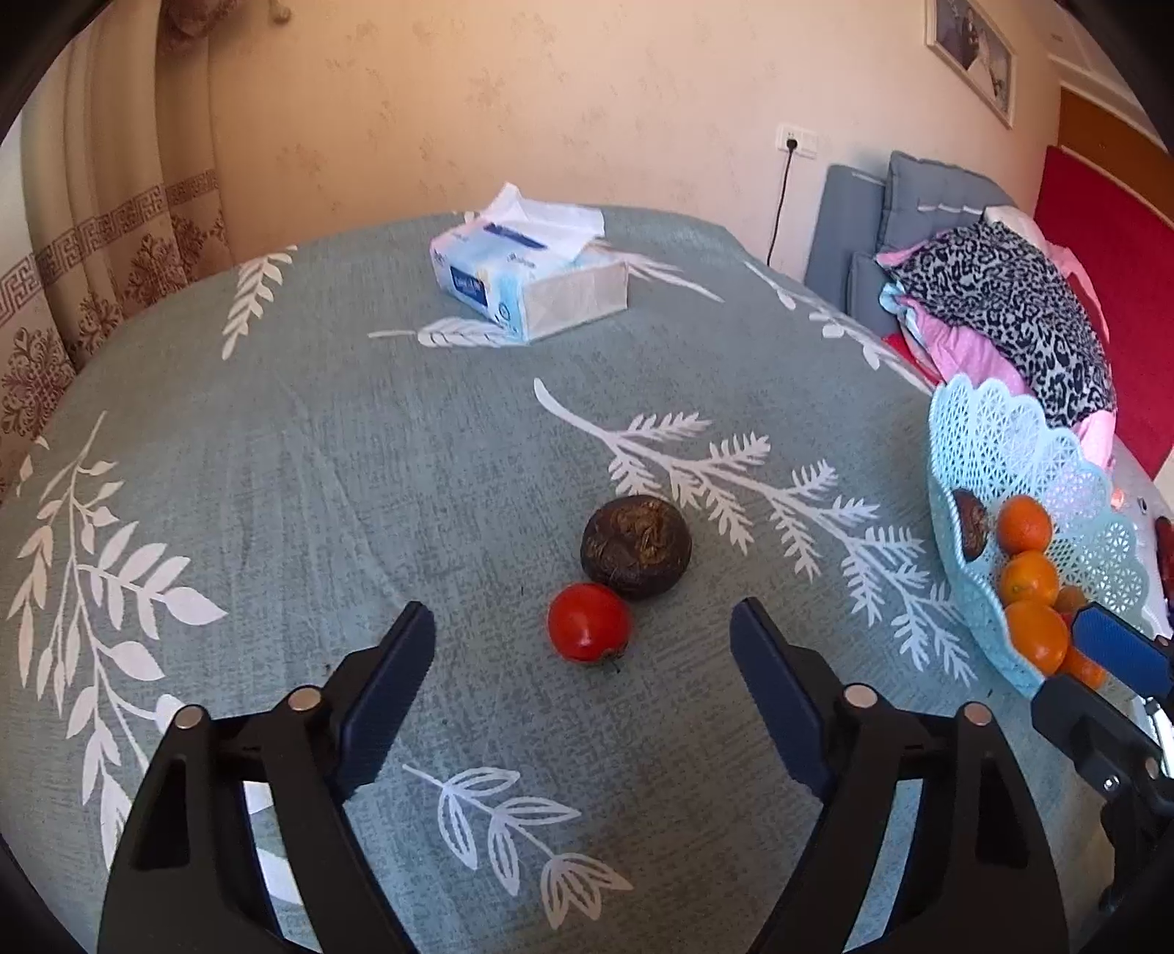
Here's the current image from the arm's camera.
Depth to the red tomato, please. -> The camera is 13.6 cm from the red tomato.
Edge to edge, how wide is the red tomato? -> Around 2.8 cm, I'd say.
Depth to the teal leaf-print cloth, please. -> It's about 18.8 cm away.
